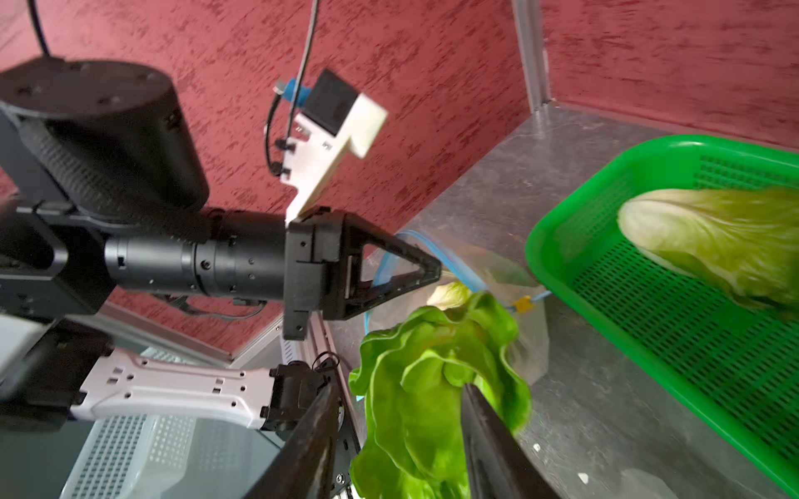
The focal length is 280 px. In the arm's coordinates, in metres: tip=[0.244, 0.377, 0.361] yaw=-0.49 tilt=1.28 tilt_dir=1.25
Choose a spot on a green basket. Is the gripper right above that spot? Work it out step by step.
Green basket: pixel (720, 354)
Going straight down, the gripper lands at: (544, 497)
Gap right in the image ≈ 0.216 m
Gap up in the image ≈ 0.106 m
Image right, in the arm's axes = (cos(yaw), sin(yaw)) = (cos(-0.49), sin(-0.49)) = (0.882, -0.471)
Image up, in the arm's axes = (-sin(yaw), cos(yaw)) = (0.471, 0.882)
Move = gap right * image right + gap up * image up = 0.216 * (0.882, -0.471) + 0.106 * (0.471, 0.882) = (0.240, -0.008) m
Goal = tip + move = (0.244, 0.377) + (0.240, -0.008) = (0.484, 0.369) m
Distance to move = sqrt(0.240^2 + (-0.008)^2) = 0.240 m
Lined up (within 0.02 m)? 0.240 >= 0.02, so no
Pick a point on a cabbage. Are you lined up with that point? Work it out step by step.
Cabbage: pixel (722, 236)
Going straight down, the gripper lands at: (544, 497)
Gap right in the image ≈ 0.248 m
Gap up in the image ≈ 0.181 m
Image right, in the arm's axes = (cos(yaw), sin(yaw)) = (cos(-0.49), sin(-0.49)) = (0.882, -0.471)
Image up, in the arm's axes = (-sin(yaw), cos(yaw)) = (0.471, 0.882)
Move = gap right * image right + gap up * image up = 0.248 * (0.882, -0.471) + 0.181 * (0.471, 0.882) = (0.304, 0.043) m
Goal = tip + move = (0.244, 0.377) + (0.304, 0.043) = (0.548, 0.420) m
Distance to move = sqrt(0.304^2 + 0.043^2) = 0.307 m
Lined up (within 0.02 m)? 0.307 >= 0.02, so no
